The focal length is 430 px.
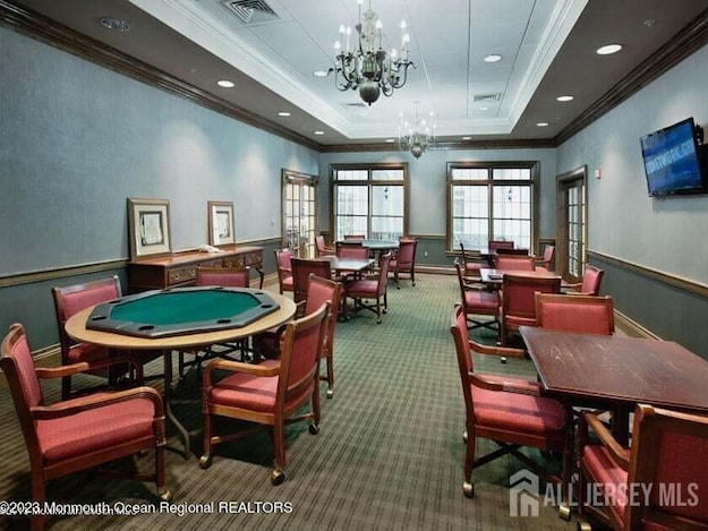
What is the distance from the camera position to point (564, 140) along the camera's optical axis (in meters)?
8.80

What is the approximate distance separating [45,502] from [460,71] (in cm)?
632

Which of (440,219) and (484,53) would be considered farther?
(440,219)

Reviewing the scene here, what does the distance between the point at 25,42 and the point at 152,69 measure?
147cm

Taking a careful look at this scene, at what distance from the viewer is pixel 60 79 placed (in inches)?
154

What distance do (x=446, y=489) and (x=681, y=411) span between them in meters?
1.19

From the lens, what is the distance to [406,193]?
34.7 feet

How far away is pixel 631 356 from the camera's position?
2108 millimetres

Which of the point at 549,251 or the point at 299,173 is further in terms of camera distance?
the point at 299,173

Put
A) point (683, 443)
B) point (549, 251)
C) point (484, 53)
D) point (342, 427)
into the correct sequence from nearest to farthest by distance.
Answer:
point (683, 443) → point (342, 427) → point (484, 53) → point (549, 251)

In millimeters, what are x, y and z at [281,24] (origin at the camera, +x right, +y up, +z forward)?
(-770, 2559, 4526)

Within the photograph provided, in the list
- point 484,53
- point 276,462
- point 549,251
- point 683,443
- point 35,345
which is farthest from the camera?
point 549,251

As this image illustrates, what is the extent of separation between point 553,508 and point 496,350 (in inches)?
32.3

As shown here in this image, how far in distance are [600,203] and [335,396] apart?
5.25 m

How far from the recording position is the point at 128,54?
455 cm

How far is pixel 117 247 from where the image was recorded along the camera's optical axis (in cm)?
464

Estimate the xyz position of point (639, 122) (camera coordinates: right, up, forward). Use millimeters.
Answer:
(3318, 1660, 4948)

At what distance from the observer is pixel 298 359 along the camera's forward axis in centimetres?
233

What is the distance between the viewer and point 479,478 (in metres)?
2.36

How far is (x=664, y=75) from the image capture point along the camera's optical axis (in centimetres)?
432

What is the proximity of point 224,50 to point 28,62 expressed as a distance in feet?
6.05

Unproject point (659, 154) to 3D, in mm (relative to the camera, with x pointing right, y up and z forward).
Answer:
(3012, 1094, 4192)

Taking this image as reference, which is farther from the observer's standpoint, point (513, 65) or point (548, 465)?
point (513, 65)
